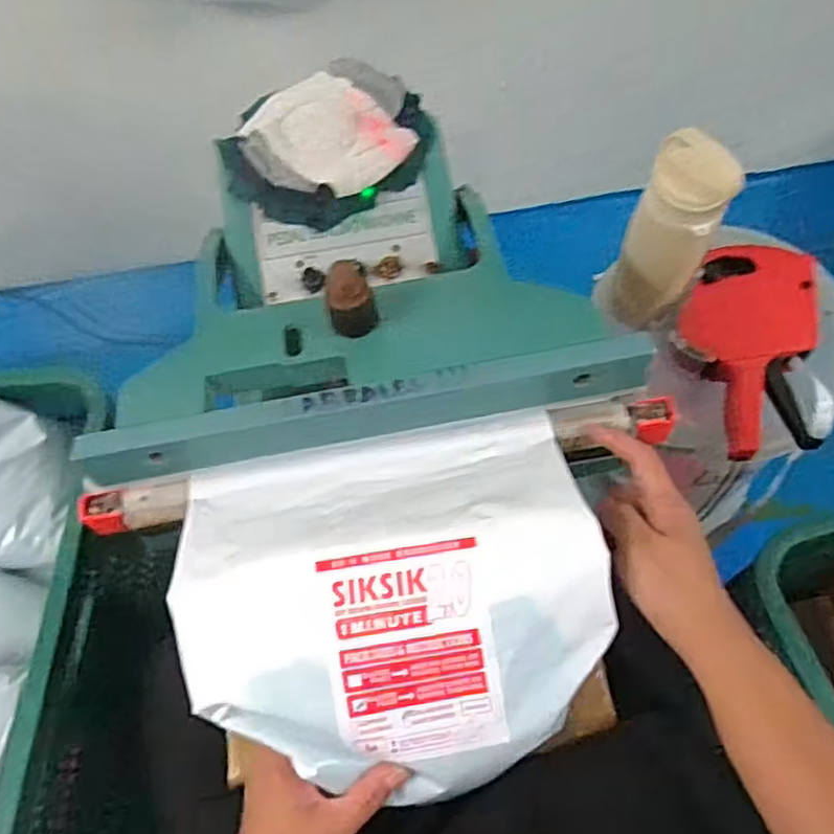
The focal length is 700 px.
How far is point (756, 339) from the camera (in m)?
0.639
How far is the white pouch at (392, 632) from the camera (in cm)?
43.0
